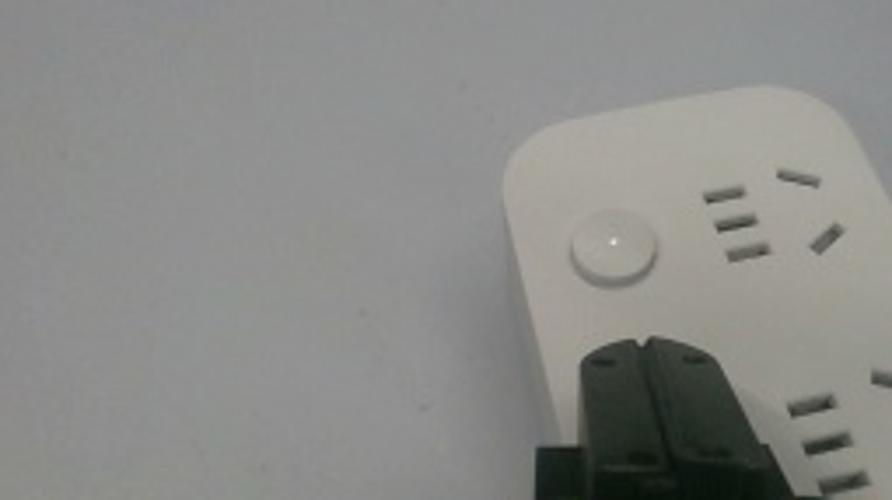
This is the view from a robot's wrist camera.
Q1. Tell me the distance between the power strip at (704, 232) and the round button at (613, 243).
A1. 1.8 cm.

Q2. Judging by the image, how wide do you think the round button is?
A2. 1.5 cm.

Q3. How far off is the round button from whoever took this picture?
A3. 13.8 cm.

